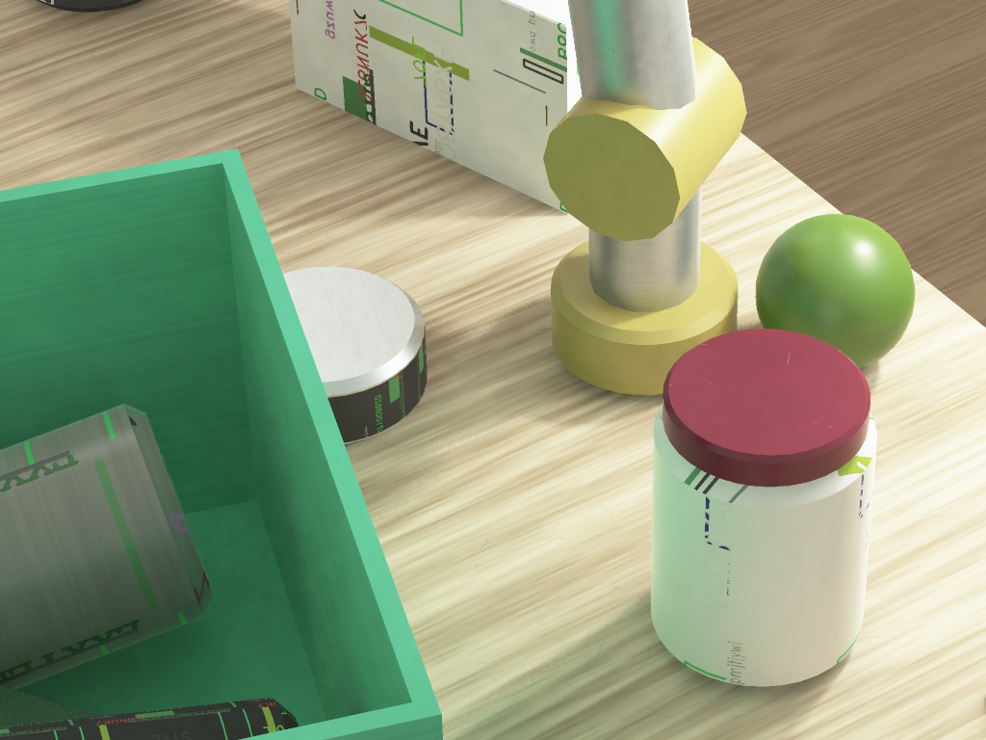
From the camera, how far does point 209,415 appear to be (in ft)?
3.811

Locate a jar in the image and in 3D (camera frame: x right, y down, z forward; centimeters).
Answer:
(762, 507), at (9.5, 4.9, 104.7)

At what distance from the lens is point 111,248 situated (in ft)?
3.606

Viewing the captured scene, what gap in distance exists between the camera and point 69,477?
1.053 meters

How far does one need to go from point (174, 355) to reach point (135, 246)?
0.056 metres

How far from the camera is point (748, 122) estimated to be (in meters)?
3.012

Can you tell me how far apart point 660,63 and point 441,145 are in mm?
235

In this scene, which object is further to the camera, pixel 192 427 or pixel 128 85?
pixel 128 85

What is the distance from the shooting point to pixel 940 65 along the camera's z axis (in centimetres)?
308.4

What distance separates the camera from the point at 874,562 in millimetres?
1163

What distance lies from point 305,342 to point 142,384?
155mm

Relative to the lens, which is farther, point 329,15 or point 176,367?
point 329,15

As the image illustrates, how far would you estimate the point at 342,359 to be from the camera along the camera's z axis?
1.212m

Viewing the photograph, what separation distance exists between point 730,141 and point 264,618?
0.896 feet

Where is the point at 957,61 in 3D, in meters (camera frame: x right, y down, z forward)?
(0.485, -0.322, 3.089)

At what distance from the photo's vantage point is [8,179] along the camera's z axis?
1375 mm

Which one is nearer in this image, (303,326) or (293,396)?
(293,396)

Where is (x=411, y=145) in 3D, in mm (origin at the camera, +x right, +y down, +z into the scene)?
(-38, -105, 1387)
